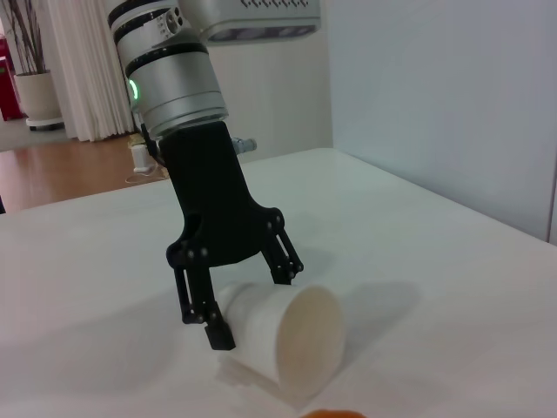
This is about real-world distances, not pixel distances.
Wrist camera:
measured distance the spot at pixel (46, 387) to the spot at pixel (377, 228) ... 342 millimeters
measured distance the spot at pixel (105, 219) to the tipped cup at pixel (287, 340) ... 363 millimeters
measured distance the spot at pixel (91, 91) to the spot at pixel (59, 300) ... 2893 millimeters
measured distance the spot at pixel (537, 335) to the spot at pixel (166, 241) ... 360 millimeters
